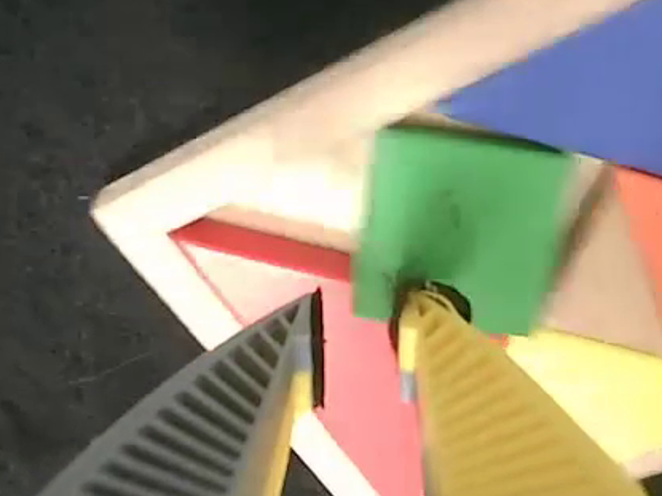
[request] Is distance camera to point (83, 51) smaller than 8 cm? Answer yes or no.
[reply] no
